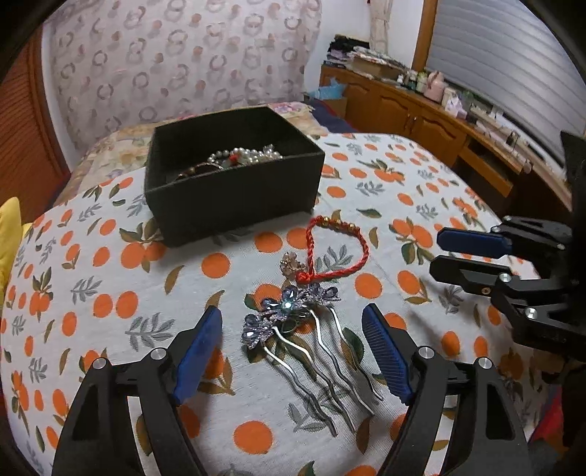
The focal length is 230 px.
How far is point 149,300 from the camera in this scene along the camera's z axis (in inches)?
5.10

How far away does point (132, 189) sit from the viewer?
0.199 m

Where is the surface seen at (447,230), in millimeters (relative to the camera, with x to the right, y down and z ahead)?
(110, -14, 133)

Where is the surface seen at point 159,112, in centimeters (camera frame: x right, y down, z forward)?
(-110.5, -114.1, 137.5)

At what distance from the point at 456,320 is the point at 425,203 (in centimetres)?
14.2

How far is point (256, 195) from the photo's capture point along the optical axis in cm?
15.6

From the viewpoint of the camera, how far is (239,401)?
0.100 m

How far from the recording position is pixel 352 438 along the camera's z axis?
90 mm

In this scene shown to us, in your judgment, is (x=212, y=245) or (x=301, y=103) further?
(x=301, y=103)

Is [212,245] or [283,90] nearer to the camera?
[212,245]

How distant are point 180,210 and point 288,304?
9.2 cm

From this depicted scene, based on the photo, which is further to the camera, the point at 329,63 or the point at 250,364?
the point at 329,63

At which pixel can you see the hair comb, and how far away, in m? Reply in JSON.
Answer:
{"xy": [287, 305], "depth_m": 0.128}

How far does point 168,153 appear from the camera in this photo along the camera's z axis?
0.658ft

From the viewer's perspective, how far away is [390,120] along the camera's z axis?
1.264 m

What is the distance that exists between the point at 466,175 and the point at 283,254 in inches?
59.12

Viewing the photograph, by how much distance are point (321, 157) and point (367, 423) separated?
17.8cm

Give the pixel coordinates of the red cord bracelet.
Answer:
(339, 253)

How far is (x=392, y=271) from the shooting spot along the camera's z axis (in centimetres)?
16.3

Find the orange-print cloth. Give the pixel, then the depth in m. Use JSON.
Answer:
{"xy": [110, 278], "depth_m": 0.134}
